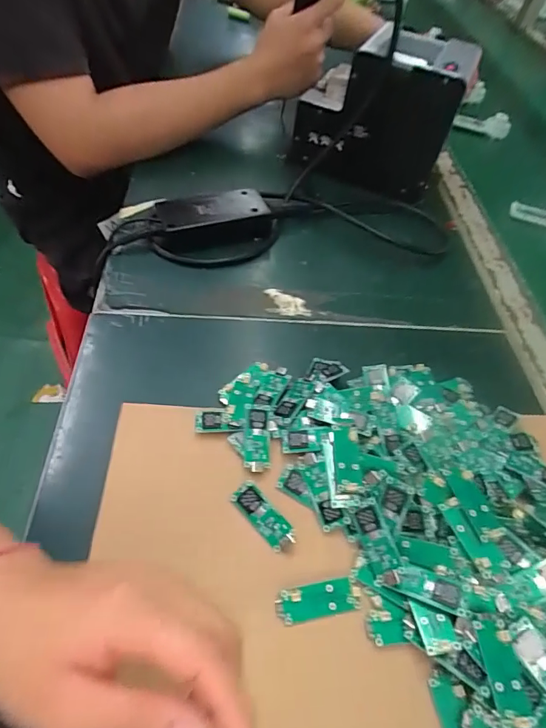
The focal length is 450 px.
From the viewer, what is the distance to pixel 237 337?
0.412 metres

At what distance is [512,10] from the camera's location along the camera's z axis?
1230mm

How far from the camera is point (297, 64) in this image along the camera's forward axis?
22.19 inches

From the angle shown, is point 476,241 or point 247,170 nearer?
point 476,241

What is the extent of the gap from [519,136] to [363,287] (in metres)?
0.898

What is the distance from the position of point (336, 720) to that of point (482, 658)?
0.288 ft

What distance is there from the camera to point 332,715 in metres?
0.248

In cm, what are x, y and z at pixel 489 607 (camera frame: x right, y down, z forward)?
(12.7, 14.3, 26.1)

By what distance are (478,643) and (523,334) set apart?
0.983 ft

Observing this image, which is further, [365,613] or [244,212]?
[244,212]

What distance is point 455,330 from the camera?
44.1 centimetres

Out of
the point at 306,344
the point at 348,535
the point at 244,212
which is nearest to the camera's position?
the point at 348,535

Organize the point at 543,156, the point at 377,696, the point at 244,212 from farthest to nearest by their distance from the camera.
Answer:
the point at 543,156 → the point at 244,212 → the point at 377,696

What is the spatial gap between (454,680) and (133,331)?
33.8 centimetres

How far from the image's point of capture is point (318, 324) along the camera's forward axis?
42.5cm

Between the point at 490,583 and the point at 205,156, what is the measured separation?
0.560m

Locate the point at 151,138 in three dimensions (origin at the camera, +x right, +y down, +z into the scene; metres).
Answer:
(-0.156, -0.292, 0.575)

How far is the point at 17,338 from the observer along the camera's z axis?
120.9 centimetres

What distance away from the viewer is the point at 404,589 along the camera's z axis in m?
0.271

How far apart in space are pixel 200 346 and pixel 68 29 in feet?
1.166

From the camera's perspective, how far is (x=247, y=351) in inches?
16.04

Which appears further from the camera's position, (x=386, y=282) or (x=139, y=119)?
(x=139, y=119)

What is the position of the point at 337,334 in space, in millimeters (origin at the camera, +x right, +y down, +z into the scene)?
(61, -28, 425)
